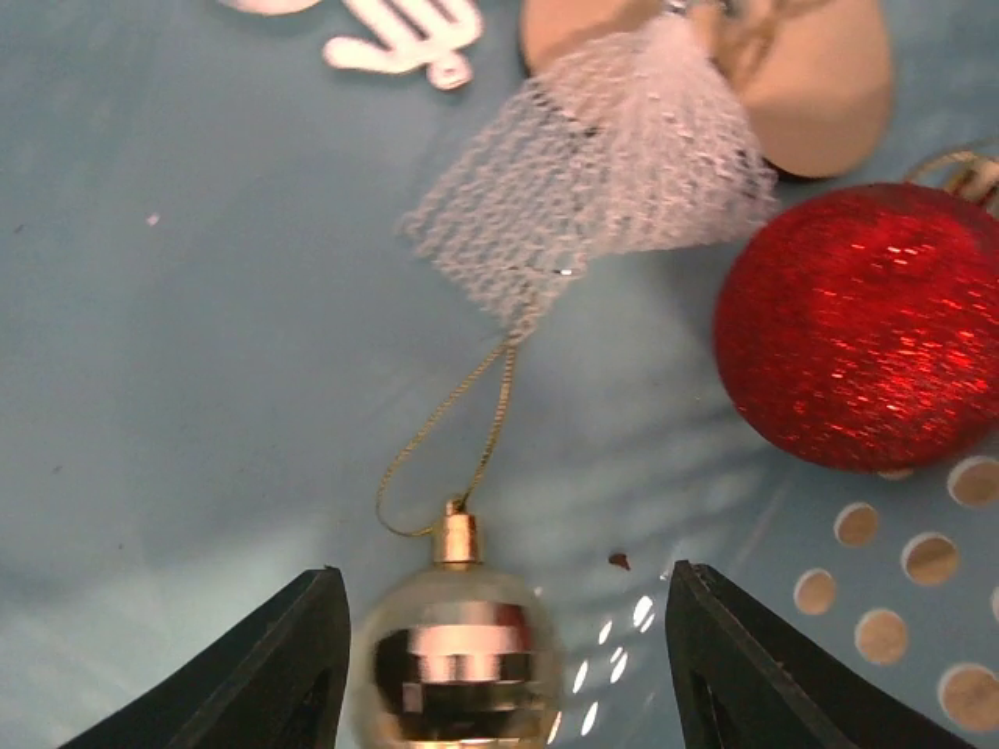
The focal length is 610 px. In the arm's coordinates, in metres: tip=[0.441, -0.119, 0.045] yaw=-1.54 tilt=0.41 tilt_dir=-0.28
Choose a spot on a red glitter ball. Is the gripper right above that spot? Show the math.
Red glitter ball: at (859, 311)
Where the gripper would land: (489, 543)
Gap right in the picture ~ 0.051 m
Gap up in the picture ~ 0.044 m
Picture right, in the arm's axes = (cos(yaw), sin(yaw)) = (cos(-1.54), sin(-1.54)) = (0.031, -1.000)
Picture up, in the arm's axes = (-sin(yaw), cos(yaw)) = (1.000, 0.031)
Move = gap right * picture right + gap up * picture up = 0.051 * (0.031, -1.000) + 0.044 * (1.000, 0.031) = (0.046, -0.050) m
Target = tip + move = (0.441, -0.119) + (0.046, -0.050) = (0.487, -0.169) m
Length of the move = sqrt(0.046**2 + (-0.050)**2) = 0.068 m
Lined up (within 0.02 m)? 0.068 >= 0.02, so no
